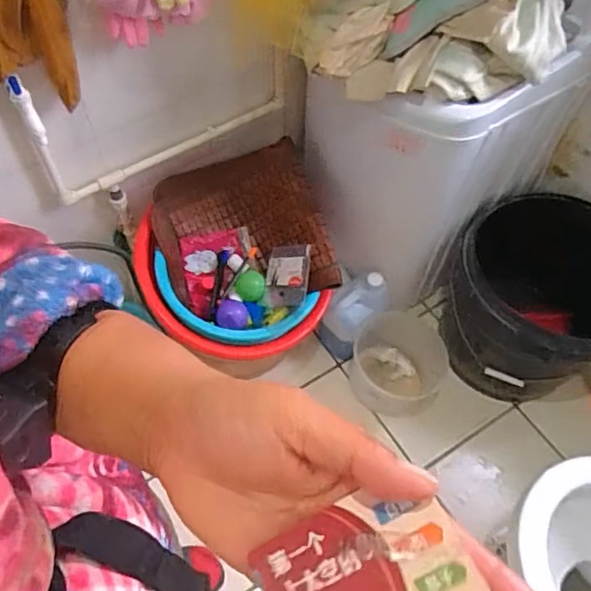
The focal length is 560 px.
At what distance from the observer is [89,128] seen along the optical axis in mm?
1045

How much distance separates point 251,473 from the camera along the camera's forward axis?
0.24 metres

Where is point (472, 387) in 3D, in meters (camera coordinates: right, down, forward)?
(0.452, 0.227, 1.589)

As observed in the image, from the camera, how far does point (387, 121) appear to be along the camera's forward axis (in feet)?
3.37

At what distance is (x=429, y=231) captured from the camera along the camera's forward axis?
4.655ft

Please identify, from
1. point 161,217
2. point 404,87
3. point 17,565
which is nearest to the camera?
point 17,565

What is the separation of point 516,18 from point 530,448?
106.9 centimetres

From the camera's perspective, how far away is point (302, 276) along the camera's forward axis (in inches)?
48.50

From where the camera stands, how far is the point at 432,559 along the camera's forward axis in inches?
9.22

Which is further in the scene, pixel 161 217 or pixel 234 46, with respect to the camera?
pixel 161 217

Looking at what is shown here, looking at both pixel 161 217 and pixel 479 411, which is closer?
pixel 161 217

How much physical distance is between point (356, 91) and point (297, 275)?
0.41 m

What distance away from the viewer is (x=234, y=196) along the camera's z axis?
1.30 metres

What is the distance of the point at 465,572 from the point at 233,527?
95mm

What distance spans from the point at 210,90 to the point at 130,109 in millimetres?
201

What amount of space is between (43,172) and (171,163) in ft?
0.98

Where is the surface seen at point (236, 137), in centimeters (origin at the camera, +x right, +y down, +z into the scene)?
(-14.6, -38.6, 131.0)

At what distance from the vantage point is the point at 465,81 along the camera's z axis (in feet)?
3.09

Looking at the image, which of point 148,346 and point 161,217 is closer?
point 148,346

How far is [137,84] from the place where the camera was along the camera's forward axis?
101.5cm

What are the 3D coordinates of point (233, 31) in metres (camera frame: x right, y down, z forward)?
(-0.127, -0.541, 1.071)

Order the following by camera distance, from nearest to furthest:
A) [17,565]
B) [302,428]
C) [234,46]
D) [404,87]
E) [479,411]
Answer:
[302,428], [17,565], [404,87], [234,46], [479,411]

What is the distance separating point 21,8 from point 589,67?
1.01m
